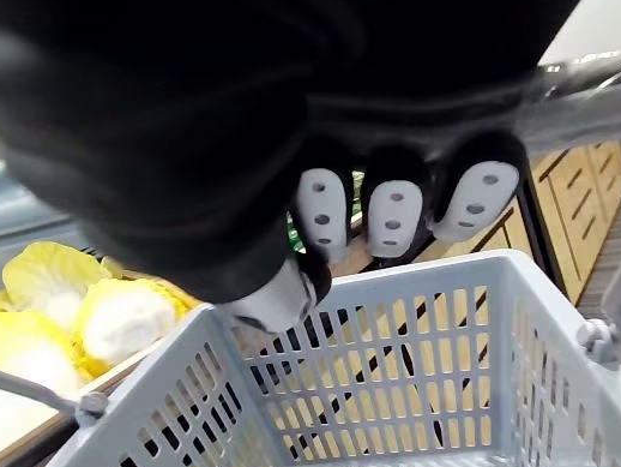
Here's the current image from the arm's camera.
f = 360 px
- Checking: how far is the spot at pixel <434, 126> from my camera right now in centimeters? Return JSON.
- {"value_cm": 6.9}
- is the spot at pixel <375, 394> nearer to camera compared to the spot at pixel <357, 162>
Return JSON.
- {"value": false}
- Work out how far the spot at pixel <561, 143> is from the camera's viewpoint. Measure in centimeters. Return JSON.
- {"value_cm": 6.7}
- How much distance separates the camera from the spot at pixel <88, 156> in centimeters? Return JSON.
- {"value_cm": 5.3}
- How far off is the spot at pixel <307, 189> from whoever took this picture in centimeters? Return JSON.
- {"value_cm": 7.7}
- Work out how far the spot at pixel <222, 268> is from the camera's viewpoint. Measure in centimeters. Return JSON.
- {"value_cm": 7.1}
